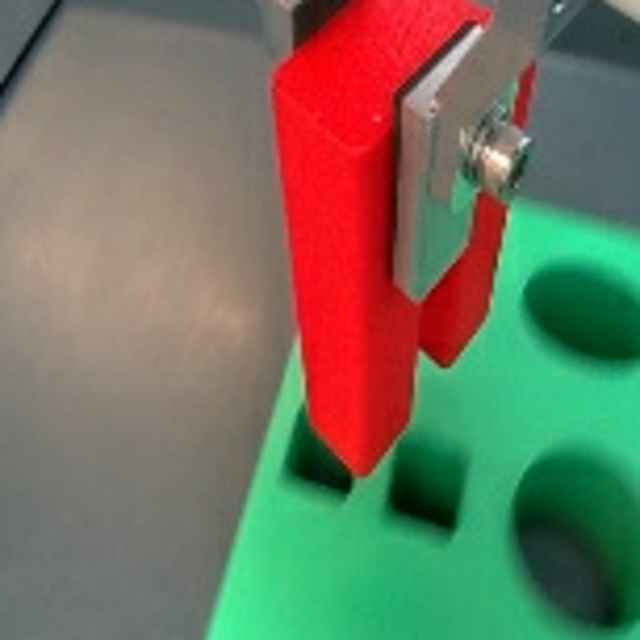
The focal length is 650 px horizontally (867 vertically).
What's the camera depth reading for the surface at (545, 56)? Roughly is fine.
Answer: 41cm
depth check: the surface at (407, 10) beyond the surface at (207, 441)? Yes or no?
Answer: No
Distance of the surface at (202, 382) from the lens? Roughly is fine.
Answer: 32cm
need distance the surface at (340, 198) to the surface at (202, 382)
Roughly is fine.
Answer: 20cm
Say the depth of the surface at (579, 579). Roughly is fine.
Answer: 27cm
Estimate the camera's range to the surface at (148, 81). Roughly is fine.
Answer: 41cm
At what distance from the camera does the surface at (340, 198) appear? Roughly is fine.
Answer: 12cm
